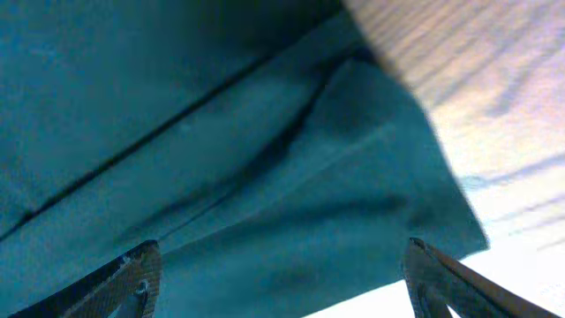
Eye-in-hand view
What distance is the hem located at x=408, y=108 from the camera at in millimeters? Use a full sentence.
The hem located at x=408, y=108 has a depth from the camera of 146 millimetres.
Say whether the spot at pixel x=77, y=246 sits closer to the lens than the spot at pixel x=541, y=30 does. True or false?
false
What distance is the spot at pixel x=155, y=257 from the camera at in millimeters? Use a full sentence.
The spot at pixel x=155, y=257 has a depth from the camera of 95 millimetres.
dist the hem located at x=408, y=108 to the spot at pixel x=541, y=30 in millimeters? Use a full sentence.
The real-world distance between the hem located at x=408, y=108 and the spot at pixel x=541, y=30 is approximately 67 millimetres.
Please compute the straight-line distance between the spot at pixel x=356, y=255 and the spot at pixel x=79, y=284. (Unit: millimeters) Use a full sentence.
In the real scene, the spot at pixel x=356, y=255 and the spot at pixel x=79, y=284 are separated by 150 millimetres, point to point.
The spot at pixel x=356, y=255 vs the spot at pixel x=267, y=29: is the first one nearer the camera? True or false?
false
